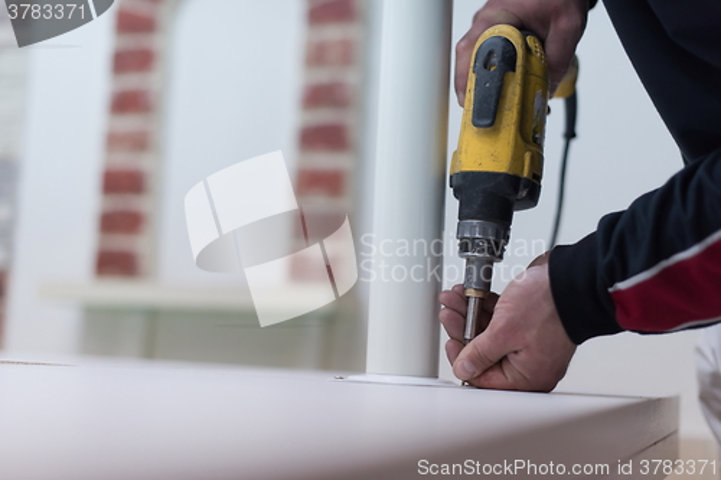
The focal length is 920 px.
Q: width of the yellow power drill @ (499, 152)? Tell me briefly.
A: I'd say 8.0 centimetres.
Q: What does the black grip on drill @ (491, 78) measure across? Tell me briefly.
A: I'd put it at 2.8 centimetres.
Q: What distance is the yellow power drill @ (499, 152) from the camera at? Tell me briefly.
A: Estimated at 86.5 centimetres.
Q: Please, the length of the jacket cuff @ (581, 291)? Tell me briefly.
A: I'd guess 8.1 centimetres.
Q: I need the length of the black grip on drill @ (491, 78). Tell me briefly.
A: About 8.8 centimetres.
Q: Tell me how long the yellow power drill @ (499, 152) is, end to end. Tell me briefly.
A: Best guess, 29.9 centimetres.
